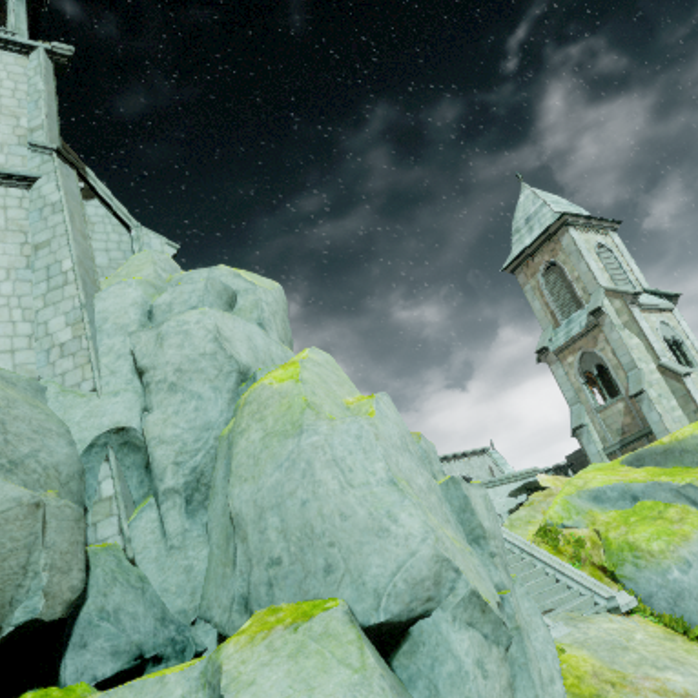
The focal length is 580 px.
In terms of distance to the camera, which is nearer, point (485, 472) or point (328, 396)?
point (328, 396)

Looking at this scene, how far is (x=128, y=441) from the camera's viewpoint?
11.8 meters

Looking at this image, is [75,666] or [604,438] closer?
[75,666]

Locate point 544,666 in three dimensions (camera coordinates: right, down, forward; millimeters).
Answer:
(3485, 5525, 10632)

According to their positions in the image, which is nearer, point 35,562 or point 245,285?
point 35,562

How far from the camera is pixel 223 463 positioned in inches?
386

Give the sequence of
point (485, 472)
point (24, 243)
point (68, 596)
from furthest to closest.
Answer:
point (485, 472), point (24, 243), point (68, 596)

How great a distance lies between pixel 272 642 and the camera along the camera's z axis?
271 inches

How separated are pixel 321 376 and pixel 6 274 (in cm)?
816

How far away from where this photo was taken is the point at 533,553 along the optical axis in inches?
675

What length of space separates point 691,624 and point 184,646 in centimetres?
1348

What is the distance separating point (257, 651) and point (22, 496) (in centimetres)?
381

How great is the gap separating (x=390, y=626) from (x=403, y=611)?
0.74 feet

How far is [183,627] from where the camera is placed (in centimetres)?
1063

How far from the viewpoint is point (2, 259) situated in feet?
45.2

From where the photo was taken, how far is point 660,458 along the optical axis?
22341 millimetres

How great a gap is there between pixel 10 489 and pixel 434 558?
18.1ft

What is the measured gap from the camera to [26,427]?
1060 centimetres

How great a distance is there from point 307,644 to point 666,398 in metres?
26.8

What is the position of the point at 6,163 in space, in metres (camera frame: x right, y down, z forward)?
(-8.53, -4.73, 15.02)

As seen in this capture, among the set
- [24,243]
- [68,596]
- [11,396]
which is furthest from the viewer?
[24,243]

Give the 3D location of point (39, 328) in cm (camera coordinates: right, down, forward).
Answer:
(-664, -51, 1328)

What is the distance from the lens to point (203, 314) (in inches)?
483
